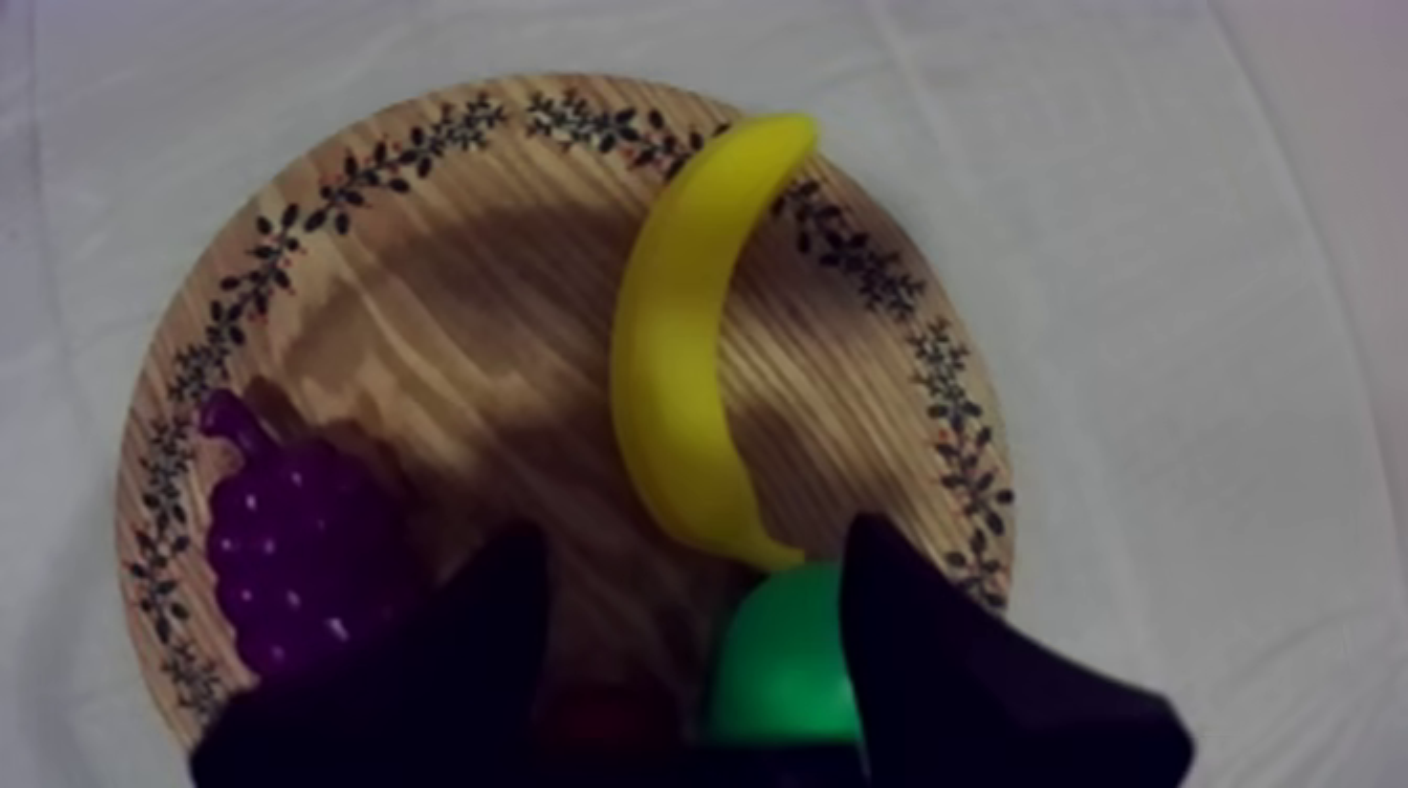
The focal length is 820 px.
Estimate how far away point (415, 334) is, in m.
0.246
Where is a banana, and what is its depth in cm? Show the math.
Position in the image: (686, 468)
Edges: (704, 550), (716, 139)
Size in the image = √((716 − 704)² + (550 − 139)²) = 411 px
True size ≈ 12.3 cm
Depth = focal length × true size / size in the image = 820 × 12.3 / 411 = 24.5 cm
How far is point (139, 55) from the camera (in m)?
0.235
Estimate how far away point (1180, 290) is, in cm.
29.8
